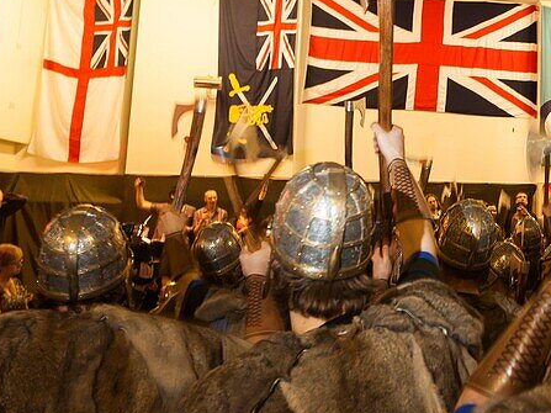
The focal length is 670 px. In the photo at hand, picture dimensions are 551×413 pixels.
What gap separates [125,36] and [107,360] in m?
10.9

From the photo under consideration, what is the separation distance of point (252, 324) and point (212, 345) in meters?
0.19

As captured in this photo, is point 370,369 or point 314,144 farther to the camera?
point 314,144

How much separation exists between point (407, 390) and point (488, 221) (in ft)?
7.96

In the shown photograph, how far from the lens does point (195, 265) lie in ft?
13.8

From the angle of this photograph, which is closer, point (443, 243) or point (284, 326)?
point (284, 326)

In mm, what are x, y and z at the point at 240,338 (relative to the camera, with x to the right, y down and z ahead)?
(-125, 522, 2663)

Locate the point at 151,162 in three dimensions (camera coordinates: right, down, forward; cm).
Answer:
(-204, -73, 1187)

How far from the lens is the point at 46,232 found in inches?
105

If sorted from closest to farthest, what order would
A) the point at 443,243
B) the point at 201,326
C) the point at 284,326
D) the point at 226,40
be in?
the point at 284,326
the point at 201,326
the point at 443,243
the point at 226,40

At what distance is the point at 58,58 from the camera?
40.2 feet

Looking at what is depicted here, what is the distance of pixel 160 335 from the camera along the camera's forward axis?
2.24 m

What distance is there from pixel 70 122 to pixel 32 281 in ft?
8.98

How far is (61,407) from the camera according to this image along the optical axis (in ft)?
6.49

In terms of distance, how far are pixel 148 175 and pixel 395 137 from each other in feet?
31.8

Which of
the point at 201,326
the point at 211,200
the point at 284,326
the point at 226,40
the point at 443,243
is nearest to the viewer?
the point at 284,326

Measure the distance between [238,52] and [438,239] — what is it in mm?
8599

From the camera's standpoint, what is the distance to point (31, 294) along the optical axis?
1014 cm

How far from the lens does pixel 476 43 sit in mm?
12105

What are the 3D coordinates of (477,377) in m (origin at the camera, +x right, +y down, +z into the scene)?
(0.40, 0.34, 1.26)

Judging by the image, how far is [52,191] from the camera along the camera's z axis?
38.4 feet

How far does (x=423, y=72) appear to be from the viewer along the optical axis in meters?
12.0

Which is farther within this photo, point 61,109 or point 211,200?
point 61,109
